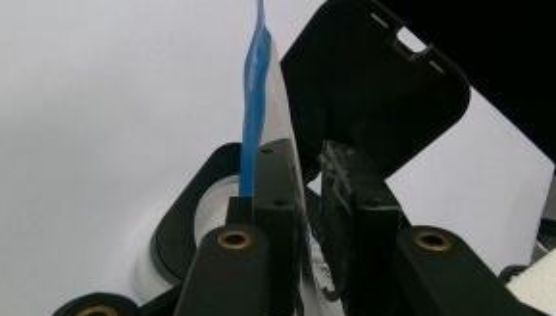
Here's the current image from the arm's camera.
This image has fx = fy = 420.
Estimate the distance between the camera and the round black cap located at (376, 74). In centimetres, please. Answer: 17.5
If I drew a straight line from pixel (480, 230) to the round black cap located at (376, 74), how long would it be? In centimetres, please. Answer: 25.2
How far does the camera sit from pixel (162, 4)? In centimetres, please. Answer: 32.6
For this photo, is pixel (356, 103) or pixel (133, 143) closer to the camera? Answer: pixel (356, 103)
Which is nearer in depth, pixel (62, 72) or pixel (162, 18)? Answer: pixel (62, 72)
